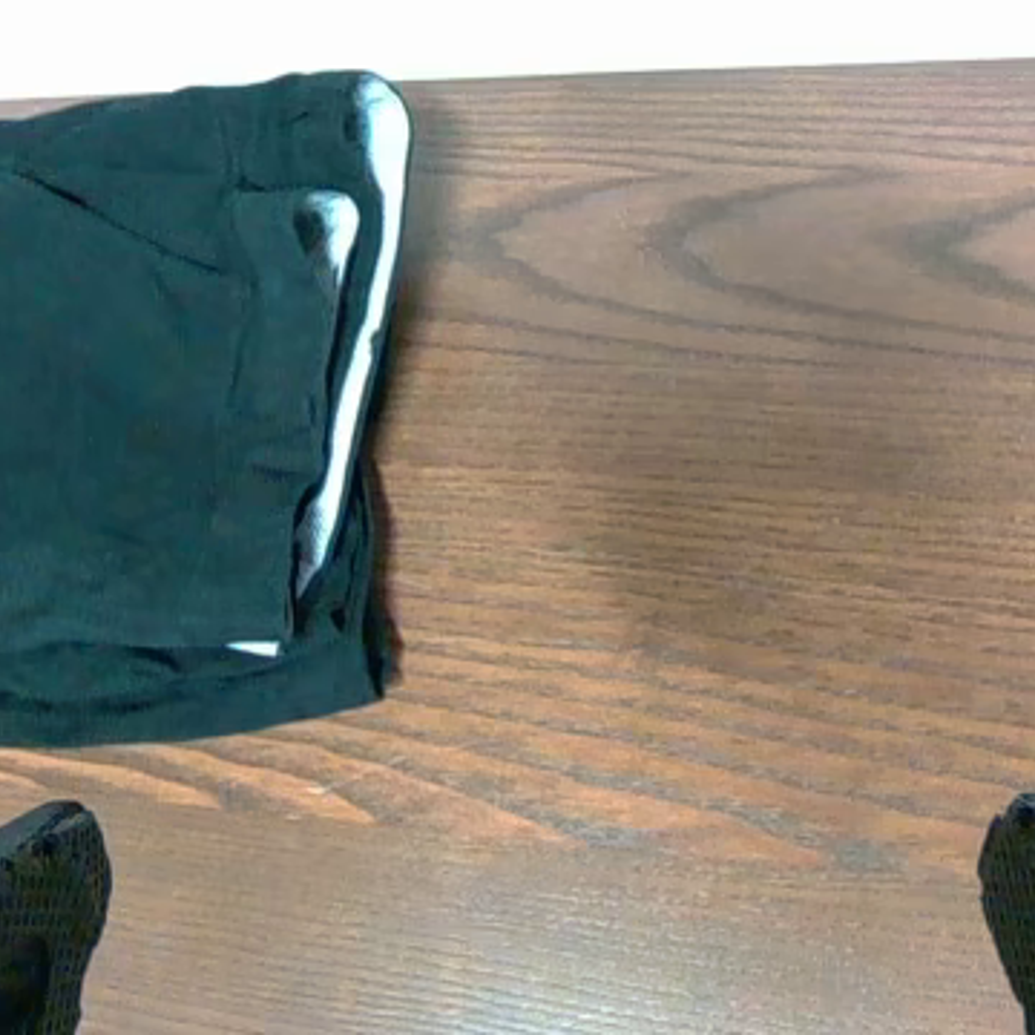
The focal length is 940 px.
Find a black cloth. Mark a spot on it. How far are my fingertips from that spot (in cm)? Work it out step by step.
Where the fingertips would meet: at (539, 850), depth: about 9.5 cm
Black cloth: at (58, 470), depth: about 35.7 cm
Ahead = object depth - fingertip depth = 35.7 - 9.5 = 26.2 cm
Right of the fingertips: about -18.8 cm
Down from the fingertips: about -5.3 cm
Distance = sqrt(ahead^2 + right^2 + down^2) = sqrt(26.2^2 + (-18.8)^2 + (-5.3)^2) = 32.7 cm
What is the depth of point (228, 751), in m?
0.356
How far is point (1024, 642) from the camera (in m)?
0.328
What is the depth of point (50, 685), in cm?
35.5
